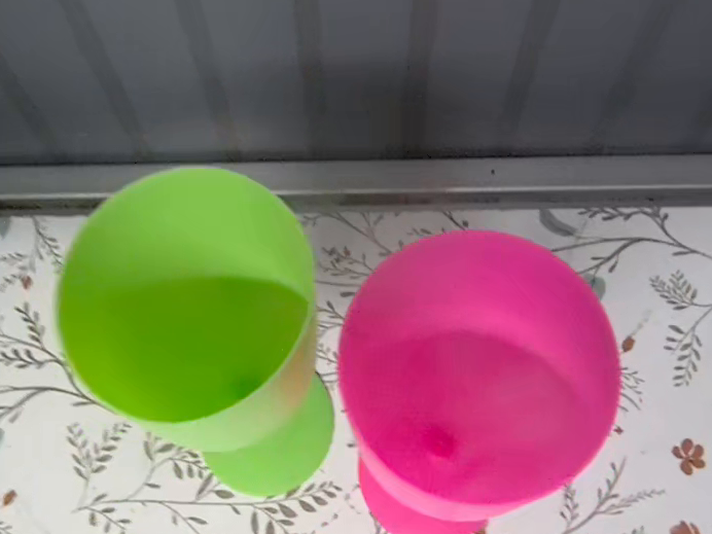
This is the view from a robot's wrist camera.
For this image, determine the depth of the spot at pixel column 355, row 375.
Roughly 0.219 m.
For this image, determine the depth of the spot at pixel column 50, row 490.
Roughly 0.355 m.
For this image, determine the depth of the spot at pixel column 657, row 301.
Roughly 0.389 m.
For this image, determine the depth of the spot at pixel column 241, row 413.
Roughly 0.206 m.
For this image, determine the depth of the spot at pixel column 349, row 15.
Roughly 0.360 m.
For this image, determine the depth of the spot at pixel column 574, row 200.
Roughly 0.421 m.
